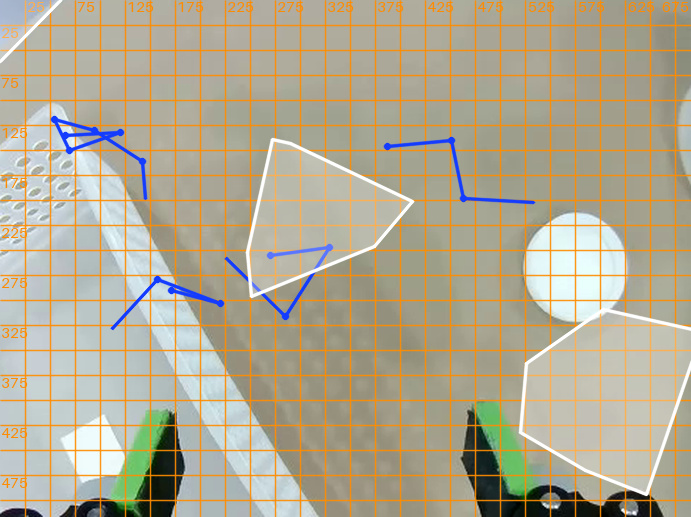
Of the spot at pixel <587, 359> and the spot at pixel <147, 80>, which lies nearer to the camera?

The spot at pixel <587, 359>.

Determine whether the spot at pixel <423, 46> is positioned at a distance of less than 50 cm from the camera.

Yes.

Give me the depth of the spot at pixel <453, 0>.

Approx. 27.7 cm.

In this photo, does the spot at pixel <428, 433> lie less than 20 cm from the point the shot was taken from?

No.

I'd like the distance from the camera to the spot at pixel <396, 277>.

Approx. 25.4 cm.

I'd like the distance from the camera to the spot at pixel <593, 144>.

Approx. 25.8 cm.

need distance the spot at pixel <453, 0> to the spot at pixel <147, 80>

Approx. 18.8 cm.

